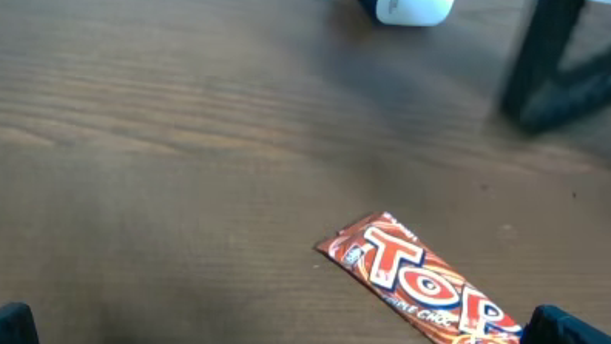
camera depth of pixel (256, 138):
34 centimetres.
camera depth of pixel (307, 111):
38 centimetres.
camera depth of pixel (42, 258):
24 centimetres.
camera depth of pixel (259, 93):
38 centimetres.
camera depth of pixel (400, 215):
33 centimetres.
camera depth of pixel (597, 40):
61 centimetres.
